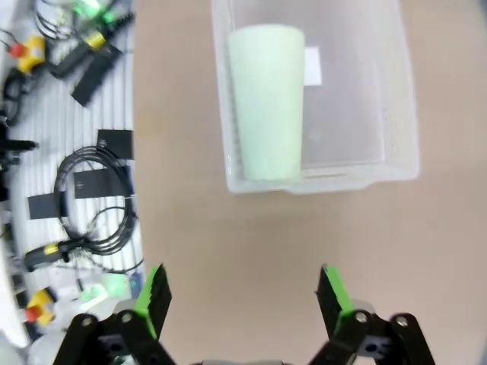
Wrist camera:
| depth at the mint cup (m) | 0.243 |
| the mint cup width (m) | 0.071 |
